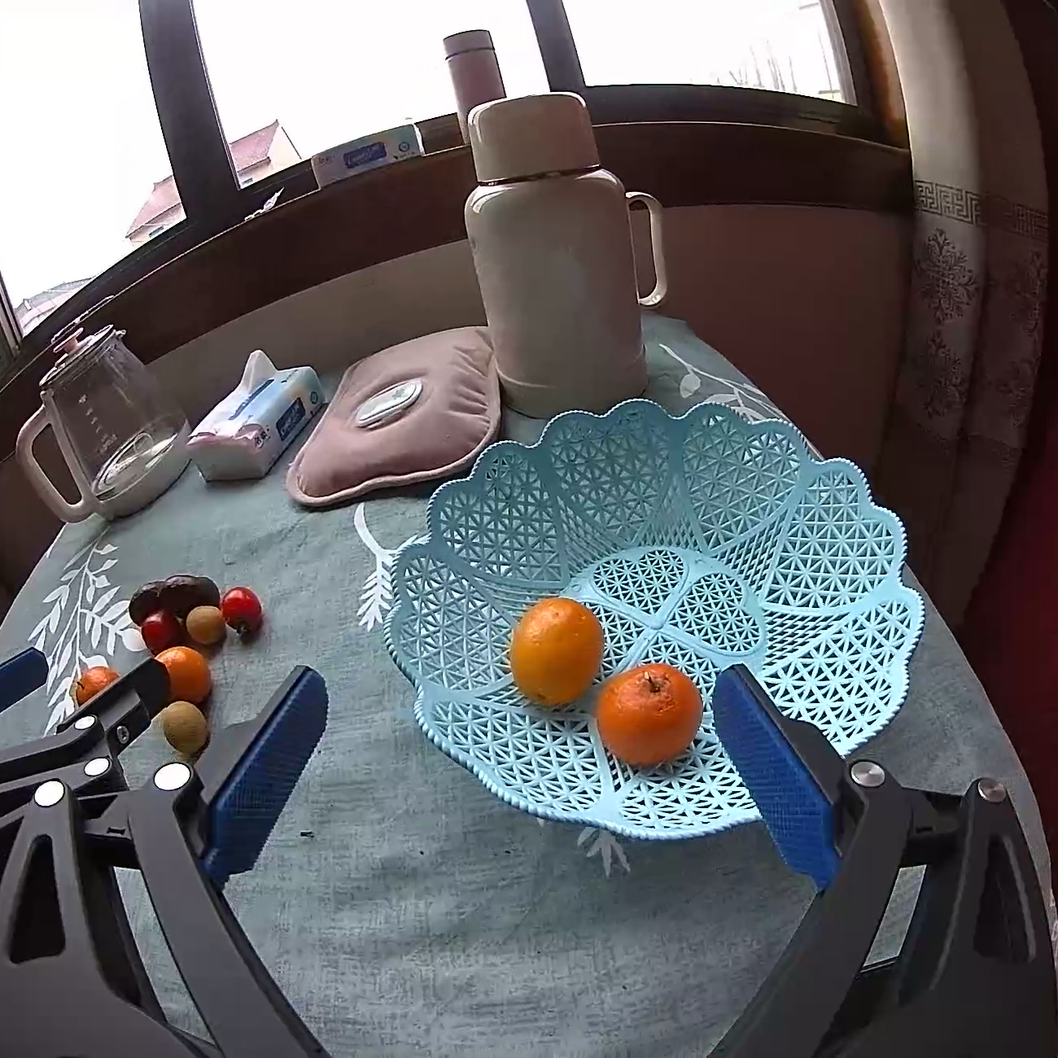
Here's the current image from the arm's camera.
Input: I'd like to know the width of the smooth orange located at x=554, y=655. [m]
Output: 0.036m
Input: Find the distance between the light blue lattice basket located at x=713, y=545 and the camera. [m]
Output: 0.248m
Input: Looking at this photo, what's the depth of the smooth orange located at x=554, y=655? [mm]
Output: 186mm
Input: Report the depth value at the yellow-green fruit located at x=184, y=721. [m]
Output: 0.207m
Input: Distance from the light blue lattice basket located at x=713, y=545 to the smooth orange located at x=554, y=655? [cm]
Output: 11.5cm
